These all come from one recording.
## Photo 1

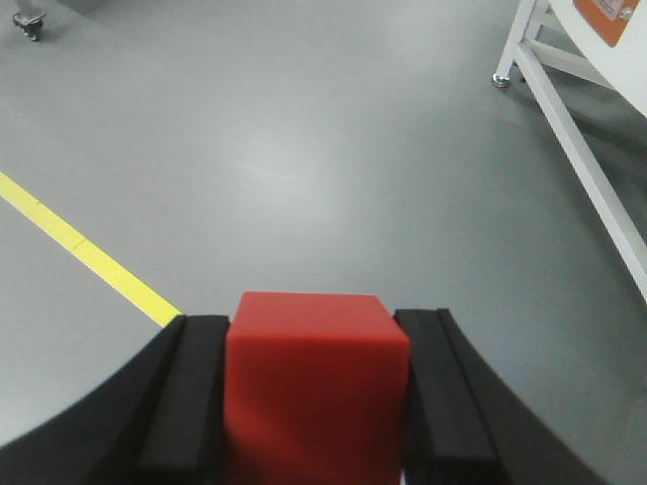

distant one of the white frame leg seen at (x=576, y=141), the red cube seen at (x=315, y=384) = the white frame leg
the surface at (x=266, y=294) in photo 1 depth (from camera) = 4.8 in
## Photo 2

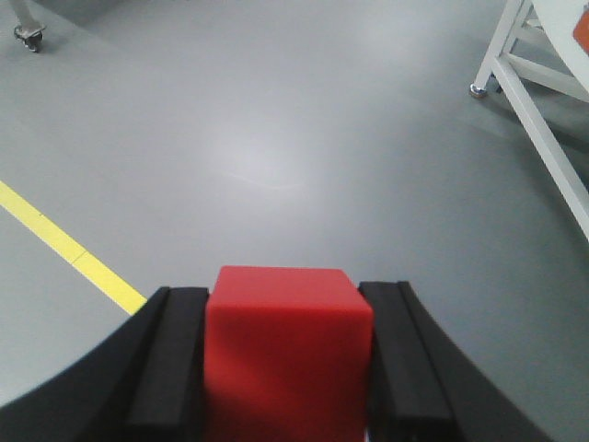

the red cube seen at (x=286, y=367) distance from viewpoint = 4.0 in
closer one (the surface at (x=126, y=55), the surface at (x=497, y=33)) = the surface at (x=497, y=33)
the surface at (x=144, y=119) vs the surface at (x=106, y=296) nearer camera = the surface at (x=106, y=296)
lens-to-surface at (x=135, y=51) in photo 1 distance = 69.7 in
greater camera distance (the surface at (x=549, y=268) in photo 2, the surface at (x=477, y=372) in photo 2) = the surface at (x=549, y=268) in photo 2
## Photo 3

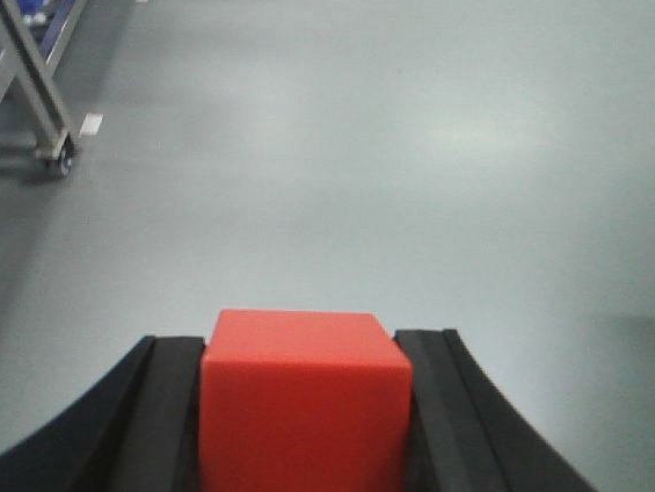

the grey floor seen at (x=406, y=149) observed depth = 58.7 in
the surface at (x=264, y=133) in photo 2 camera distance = 58.7 in
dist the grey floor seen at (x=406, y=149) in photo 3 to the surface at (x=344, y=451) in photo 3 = 56.3 in
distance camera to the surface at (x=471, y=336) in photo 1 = 46.8 in
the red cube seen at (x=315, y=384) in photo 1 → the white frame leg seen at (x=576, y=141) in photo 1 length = 56.3 in
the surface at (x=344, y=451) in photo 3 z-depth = 4.0 in
